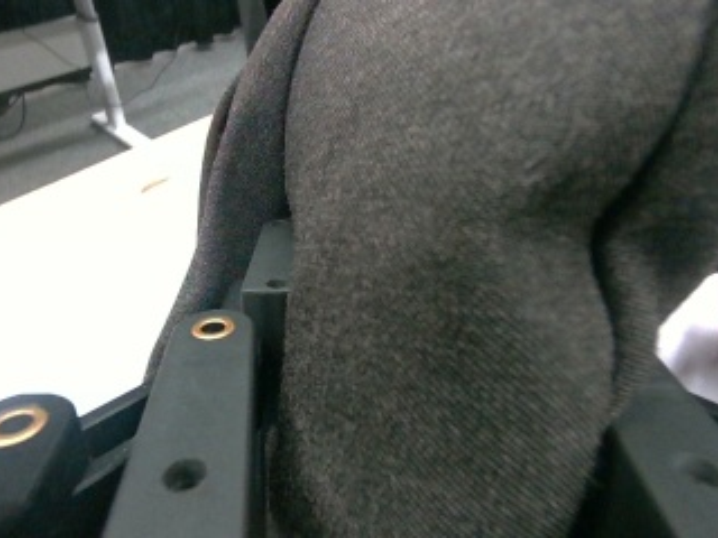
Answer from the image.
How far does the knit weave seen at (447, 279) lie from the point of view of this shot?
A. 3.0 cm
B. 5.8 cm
B.
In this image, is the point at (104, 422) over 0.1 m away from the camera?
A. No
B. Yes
A.
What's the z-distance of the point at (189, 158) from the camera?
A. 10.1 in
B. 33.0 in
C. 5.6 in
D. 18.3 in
D.
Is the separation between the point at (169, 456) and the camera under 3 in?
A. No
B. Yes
B.
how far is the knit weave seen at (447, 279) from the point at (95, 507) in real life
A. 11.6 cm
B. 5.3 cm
B.
